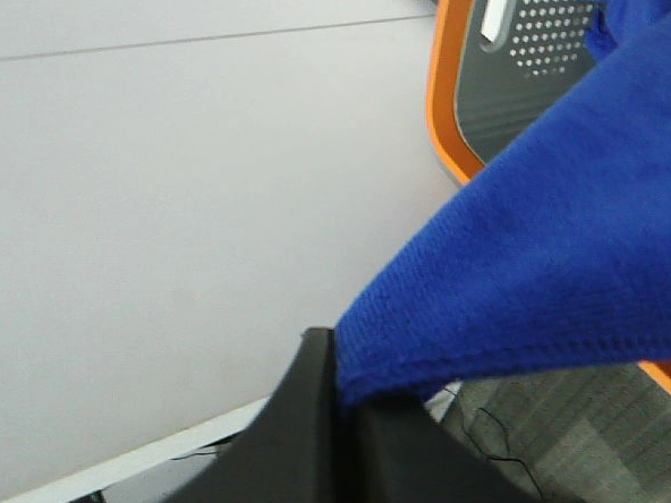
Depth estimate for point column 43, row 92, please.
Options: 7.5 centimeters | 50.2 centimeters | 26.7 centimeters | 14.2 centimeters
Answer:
50.2 centimeters
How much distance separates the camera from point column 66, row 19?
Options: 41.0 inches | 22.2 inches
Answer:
22.2 inches
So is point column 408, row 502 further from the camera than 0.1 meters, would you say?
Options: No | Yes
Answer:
No
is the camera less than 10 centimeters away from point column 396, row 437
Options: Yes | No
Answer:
Yes
